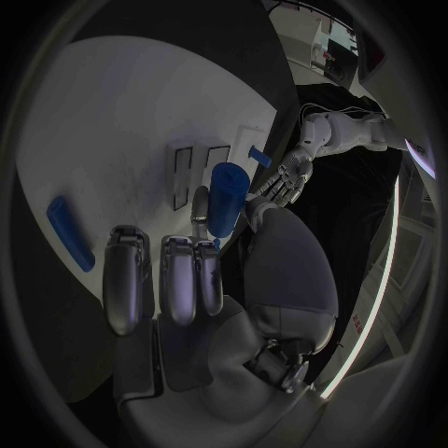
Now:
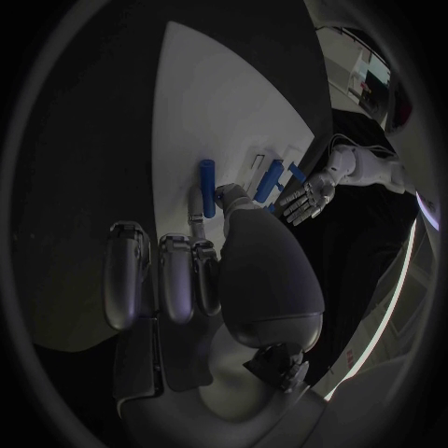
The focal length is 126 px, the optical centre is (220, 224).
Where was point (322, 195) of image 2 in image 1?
[299, 175]
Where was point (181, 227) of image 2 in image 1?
hidden
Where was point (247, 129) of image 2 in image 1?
[148, 121]
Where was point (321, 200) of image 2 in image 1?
[299, 180]
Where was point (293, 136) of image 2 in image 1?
[243, 113]
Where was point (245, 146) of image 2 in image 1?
[154, 146]
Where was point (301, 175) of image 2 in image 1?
[266, 160]
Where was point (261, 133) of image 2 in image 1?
[180, 119]
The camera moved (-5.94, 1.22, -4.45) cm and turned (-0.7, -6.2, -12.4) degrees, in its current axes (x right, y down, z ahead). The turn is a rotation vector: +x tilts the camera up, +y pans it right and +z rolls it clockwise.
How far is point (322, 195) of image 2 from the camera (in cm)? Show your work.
Match in image 1: (299, 175)
Lens distortion: too large to triangulate
Depth ≈ 31.9 cm
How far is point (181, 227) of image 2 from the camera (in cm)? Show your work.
Match in image 1: hidden, so can't triangulate
Depth ≈ 15.4 cm
